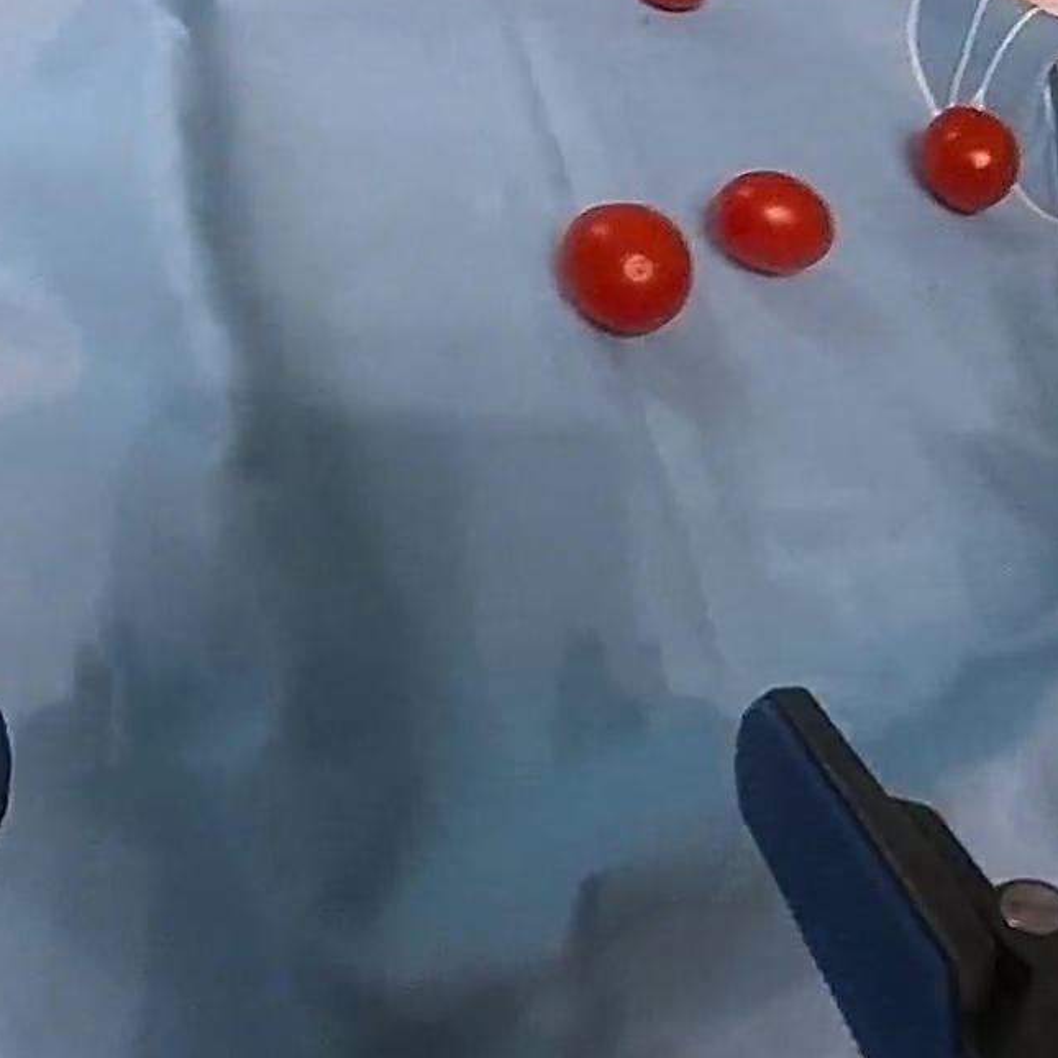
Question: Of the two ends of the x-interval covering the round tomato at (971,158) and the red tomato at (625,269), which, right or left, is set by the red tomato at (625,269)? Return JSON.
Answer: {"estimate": "left"}

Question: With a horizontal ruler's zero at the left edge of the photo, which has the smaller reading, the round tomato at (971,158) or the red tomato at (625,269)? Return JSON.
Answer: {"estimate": "the red tomato"}

